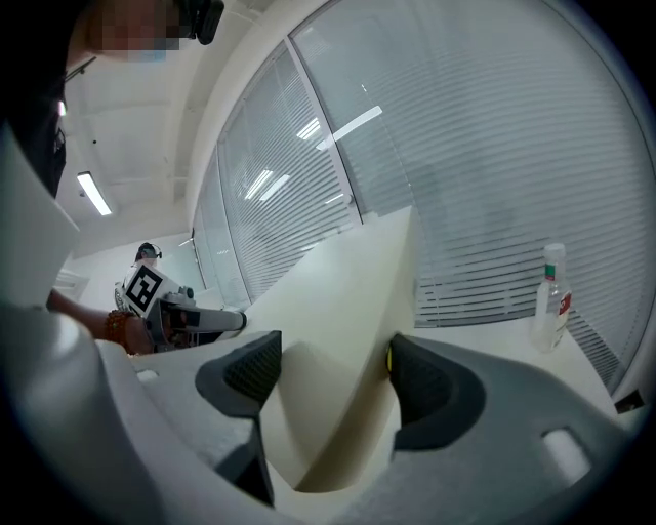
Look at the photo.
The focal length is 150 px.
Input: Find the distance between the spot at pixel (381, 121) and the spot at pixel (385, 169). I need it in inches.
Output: 6.2 in
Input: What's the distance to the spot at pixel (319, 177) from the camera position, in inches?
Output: 21.5 in
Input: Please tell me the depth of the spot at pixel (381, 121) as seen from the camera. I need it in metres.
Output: 0.363 m
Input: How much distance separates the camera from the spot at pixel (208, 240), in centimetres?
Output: 180.2 cm
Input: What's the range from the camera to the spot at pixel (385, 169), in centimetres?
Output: 39.9 cm
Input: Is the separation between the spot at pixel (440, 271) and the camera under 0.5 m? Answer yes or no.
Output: yes
